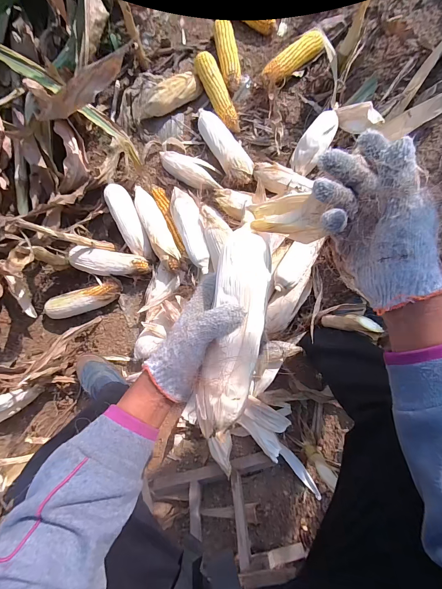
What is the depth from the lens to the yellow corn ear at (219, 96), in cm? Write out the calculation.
Opposite edges: (201, 52), (234, 132)
Real span across the line of sight ≈ 23.8 cm
Span in the image = sqrt((234 - 201)^2 + (132 - 52)^2) = 87 px
Focal length ≈ 290 px
Distance from the camera = focal length * real span / span in the image = 290 * 23.8 / 87 = 79.3 cm
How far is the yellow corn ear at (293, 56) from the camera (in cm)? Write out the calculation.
Opposite edges: (264, 81), (323, 34)
Real span across the line of sight ≈ 20.8 cm
Span in the image = sqrt((323 - 264)^2 + (81 - 34)^2) = 75 px
Distance from the camera = focal length * real span / span in the image = 290 * 20.8 / 75 = 80.4 cm
